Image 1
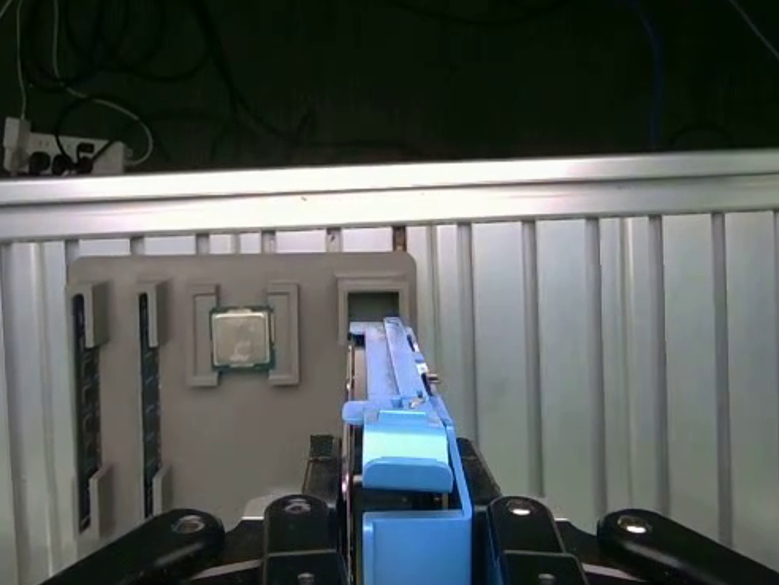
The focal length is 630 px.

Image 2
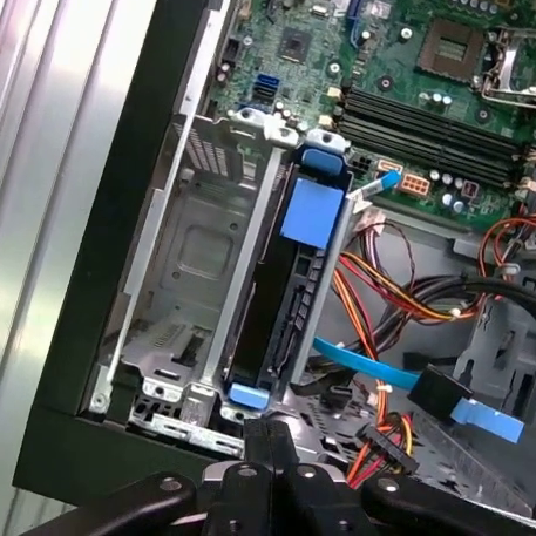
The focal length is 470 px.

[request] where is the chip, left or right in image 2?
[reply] Right.
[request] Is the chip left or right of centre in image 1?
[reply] Left.
